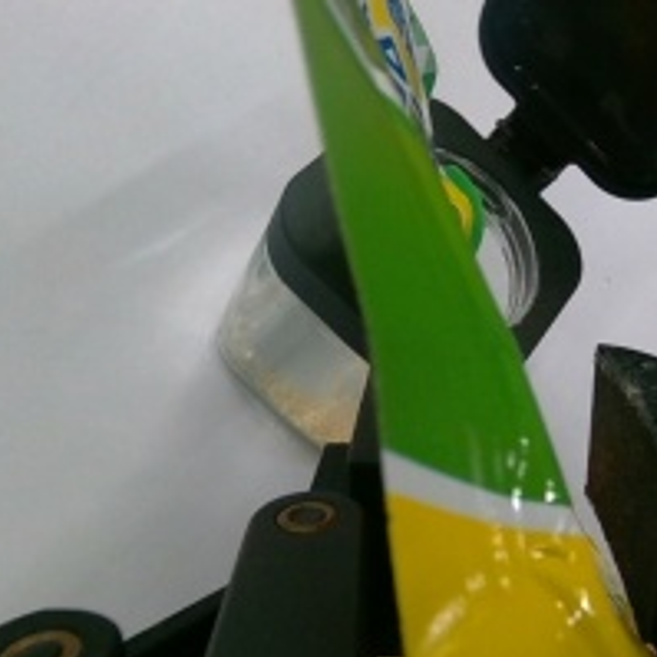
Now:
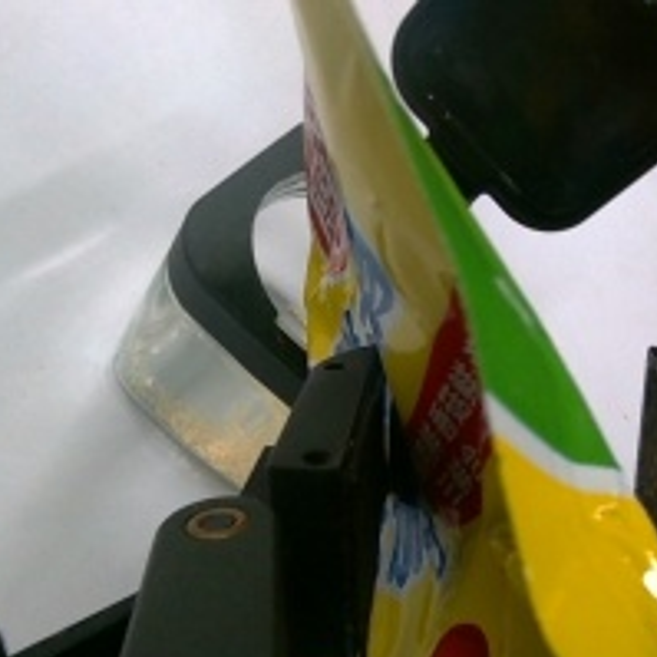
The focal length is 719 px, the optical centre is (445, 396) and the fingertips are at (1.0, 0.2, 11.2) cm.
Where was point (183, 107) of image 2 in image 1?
[276, 94]
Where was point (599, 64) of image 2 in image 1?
out of view
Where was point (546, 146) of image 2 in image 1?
[633, 112]
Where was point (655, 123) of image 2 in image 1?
out of view
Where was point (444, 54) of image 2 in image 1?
[531, 24]
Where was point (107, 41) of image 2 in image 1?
[206, 33]
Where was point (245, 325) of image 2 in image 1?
[342, 295]
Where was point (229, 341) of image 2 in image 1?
[326, 313]
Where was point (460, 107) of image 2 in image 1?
[546, 77]
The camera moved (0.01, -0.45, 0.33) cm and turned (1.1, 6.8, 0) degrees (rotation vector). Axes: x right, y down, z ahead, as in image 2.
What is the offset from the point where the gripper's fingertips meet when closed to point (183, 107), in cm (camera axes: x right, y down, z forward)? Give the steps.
Match in image 1: (276, 94)
Lens distortion: small
Corrected for the turn = (276, 94) rotated by (-1.1, -6.8, 0) degrees = (185, 100)
Shift in y = 100 - 107 = -7 px, too small to triangulate
Depth by eye ≈ 26.6 cm
Right of the camera ≈ -9.8 cm
Down from the camera ≈ -10.8 cm
Offset = (right, down, depth) - fingertips = (-9.8, -10.8, 26.6) - (1.0, 0.2, 11.2) = (-10.8, -11.0, 15.4) cm
Between the fingers? no
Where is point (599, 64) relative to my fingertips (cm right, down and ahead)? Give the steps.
Match in image 1: out of view, so can't triangulate
Depth by eye ≈ 17.9 cm
Right of the camera = (x - centre x) · depth / focal length = (599 - 445) · 17.9 / 719 = 3.8 cm
Down from the camera = (y - centre y) · depth / focal length = (64 - 396) · 17.9 / 719 = -8.3 cm
Offset = (right, down, depth) - fingertips = (3.8, -8.3, 17.9) - (1.0, 0.2, 11.2) = (2.8, -8.5, 6.7) cm
Between the fingers? no
